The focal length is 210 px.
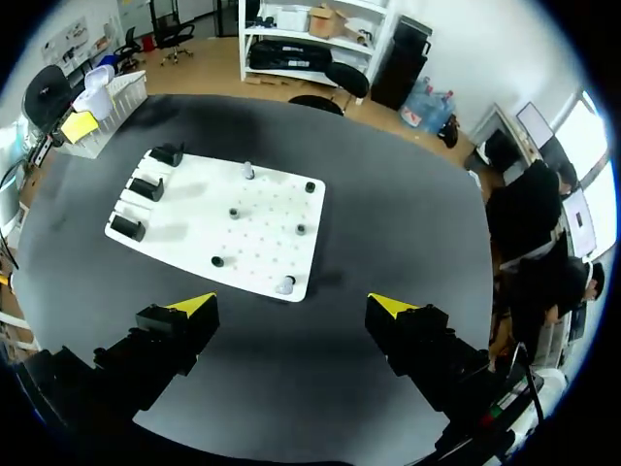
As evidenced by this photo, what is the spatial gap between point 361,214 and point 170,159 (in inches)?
11.04

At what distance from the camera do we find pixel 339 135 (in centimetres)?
32.9

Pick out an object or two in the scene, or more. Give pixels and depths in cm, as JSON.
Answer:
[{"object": "white perforated board", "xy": [262, 228], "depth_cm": 23.7}]

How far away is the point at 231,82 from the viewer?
1.59 m

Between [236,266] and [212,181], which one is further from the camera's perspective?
[212,181]

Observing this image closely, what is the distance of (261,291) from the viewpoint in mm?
210

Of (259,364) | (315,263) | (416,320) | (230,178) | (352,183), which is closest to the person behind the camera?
(416,320)

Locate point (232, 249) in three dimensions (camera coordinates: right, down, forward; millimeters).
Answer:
(-75, 27, 222)

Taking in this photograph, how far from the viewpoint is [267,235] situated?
0.23 meters

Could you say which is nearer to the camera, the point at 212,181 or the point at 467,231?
the point at 212,181

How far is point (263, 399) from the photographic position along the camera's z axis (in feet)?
0.54

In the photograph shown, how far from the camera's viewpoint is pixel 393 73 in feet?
4.45

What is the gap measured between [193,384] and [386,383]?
23.2cm

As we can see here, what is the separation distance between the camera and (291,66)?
4.775ft

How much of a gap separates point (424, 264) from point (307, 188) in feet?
0.65

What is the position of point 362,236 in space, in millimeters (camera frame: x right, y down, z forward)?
(82, 13, 257)

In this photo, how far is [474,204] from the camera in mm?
326

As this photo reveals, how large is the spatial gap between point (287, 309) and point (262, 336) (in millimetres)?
42
